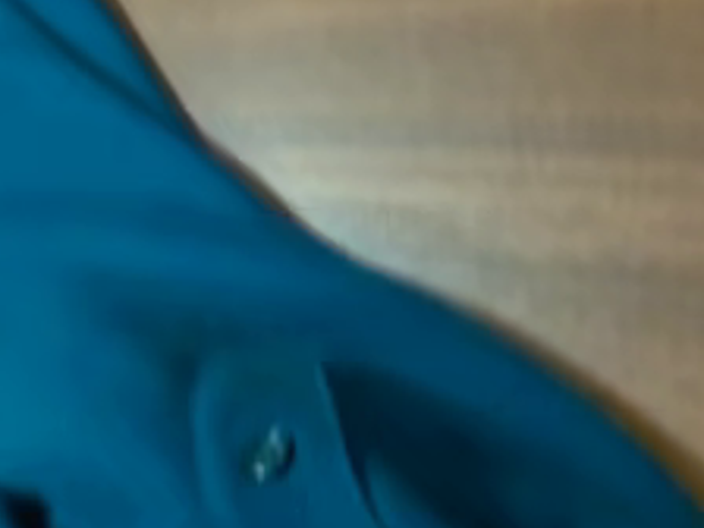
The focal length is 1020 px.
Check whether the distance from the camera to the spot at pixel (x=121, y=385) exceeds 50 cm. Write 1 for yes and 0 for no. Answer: 0
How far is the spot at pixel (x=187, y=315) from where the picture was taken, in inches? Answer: Estimated at 12.3 in.
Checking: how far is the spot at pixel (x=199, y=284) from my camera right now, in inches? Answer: Maybe 13.2 in.
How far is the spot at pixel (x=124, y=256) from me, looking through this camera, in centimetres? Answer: 35.6 cm or so.
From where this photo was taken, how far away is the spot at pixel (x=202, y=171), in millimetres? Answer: The spot at pixel (x=202, y=171) sits about 384 mm away.
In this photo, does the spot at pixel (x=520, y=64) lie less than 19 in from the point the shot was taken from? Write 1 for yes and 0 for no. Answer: 1
